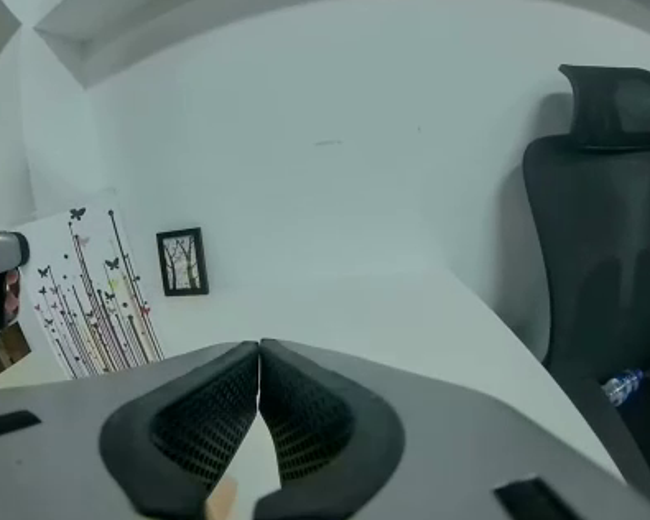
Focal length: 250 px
The distance between the lens and the spot at pixel (282, 254) is 509 mm.
In camera coordinates, the spot at pixel (331, 280) has a depth of 528 mm.
Seen from the camera, the spot at pixel (413, 71) lies at a depth of 385 mm.
In the depth comparison of the spot at pixel (343, 234) and the spot at pixel (473, 297), the closer one is the spot at pixel (473, 297).
The camera is separated from the spot at pixel (193, 150) by 428 mm.
Measured from the camera, the spot at pixel (102, 127) is 393 mm away.
